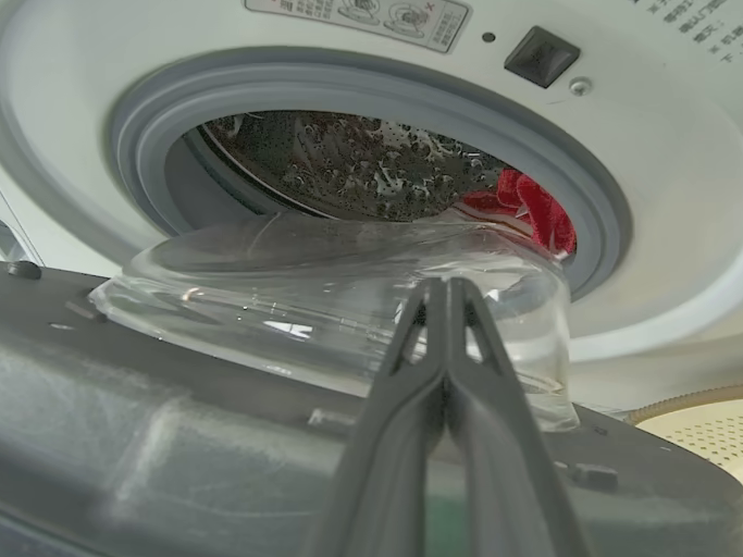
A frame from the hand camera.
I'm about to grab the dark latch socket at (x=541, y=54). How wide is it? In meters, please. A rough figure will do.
I'd estimate 0.02 meters.
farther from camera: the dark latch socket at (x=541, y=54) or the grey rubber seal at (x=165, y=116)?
The grey rubber seal, it's more distant.
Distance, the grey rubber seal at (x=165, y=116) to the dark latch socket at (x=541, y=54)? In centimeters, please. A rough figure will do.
They're about 18 centimeters apart.
